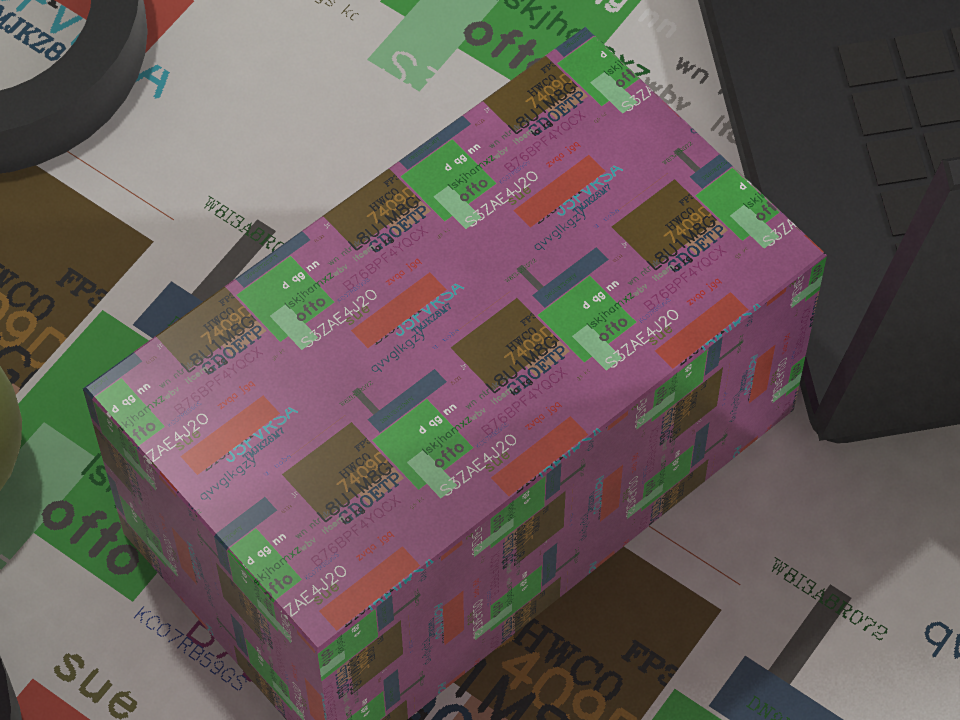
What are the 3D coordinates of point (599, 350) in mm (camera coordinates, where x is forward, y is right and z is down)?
(756, 33, -3)

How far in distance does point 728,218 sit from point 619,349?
0.05m

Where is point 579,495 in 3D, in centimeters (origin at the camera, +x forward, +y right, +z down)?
(77.1, 2.8, 3.8)

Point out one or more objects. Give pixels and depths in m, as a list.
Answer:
- box (459,389): 0.750 m

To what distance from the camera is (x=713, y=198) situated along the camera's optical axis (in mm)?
779

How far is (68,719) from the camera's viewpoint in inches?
31.85

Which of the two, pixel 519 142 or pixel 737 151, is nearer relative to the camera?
pixel 519 142

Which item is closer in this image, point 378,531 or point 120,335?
point 378,531

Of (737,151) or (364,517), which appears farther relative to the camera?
(737,151)

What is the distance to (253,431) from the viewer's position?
74.5 centimetres

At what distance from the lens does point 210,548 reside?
29.31 inches

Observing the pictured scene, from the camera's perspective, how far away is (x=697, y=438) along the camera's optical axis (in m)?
0.81

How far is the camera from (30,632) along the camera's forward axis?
0.82 metres

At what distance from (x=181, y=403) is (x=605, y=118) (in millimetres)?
148

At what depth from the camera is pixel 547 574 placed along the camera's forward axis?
80.2 centimetres

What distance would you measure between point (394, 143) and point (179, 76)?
3.00 inches

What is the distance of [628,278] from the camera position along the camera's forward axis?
76.7cm

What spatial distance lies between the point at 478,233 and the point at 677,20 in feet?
0.60
